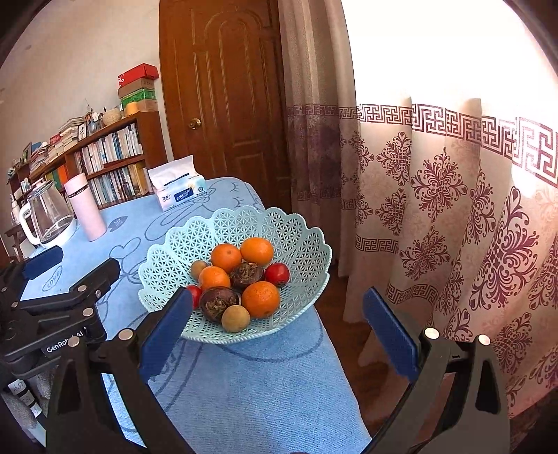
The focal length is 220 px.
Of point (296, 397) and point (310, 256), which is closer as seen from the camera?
point (296, 397)

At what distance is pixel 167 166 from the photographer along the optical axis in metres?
0.464

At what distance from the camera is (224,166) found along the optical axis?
132.4 cm

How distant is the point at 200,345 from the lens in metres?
0.181

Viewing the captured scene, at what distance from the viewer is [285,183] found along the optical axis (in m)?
1.386

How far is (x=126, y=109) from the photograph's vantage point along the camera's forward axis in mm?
881

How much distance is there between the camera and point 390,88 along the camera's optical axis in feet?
1.333

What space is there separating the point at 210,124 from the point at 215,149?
17.1 centimetres

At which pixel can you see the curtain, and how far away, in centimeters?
(453, 210), 32.0 centimeters

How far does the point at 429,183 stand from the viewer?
30.3 cm

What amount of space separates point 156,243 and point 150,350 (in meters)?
0.335

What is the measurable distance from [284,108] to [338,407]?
1.357m

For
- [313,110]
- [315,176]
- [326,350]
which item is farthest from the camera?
[315,176]

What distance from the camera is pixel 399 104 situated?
1.363ft

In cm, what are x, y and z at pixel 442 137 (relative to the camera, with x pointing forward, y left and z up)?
(25.6, -27.8, 15.3)

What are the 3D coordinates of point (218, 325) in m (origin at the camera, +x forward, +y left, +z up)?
(0.201, 0.061, -0.100)

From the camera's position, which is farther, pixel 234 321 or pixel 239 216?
pixel 239 216

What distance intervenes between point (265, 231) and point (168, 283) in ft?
0.499
